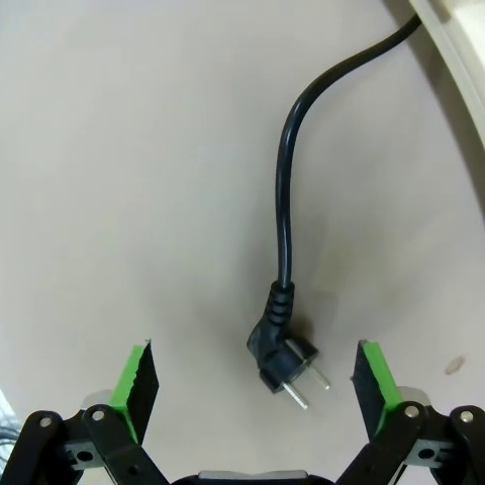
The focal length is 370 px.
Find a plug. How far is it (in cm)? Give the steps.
Location: (283, 354)
Edges: (255, 358), (306, 339)
Apparent size = sqrt((306 - 255)^2 + (358 - 339)^2) = 54 px
Actual size ≈ 3.1 cm
Depth = focal length * actual size / apparent size = 370 * 3.1 / 54 = 21.2 cm
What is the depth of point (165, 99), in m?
0.208
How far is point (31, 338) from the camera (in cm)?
24.6
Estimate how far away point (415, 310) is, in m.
0.210
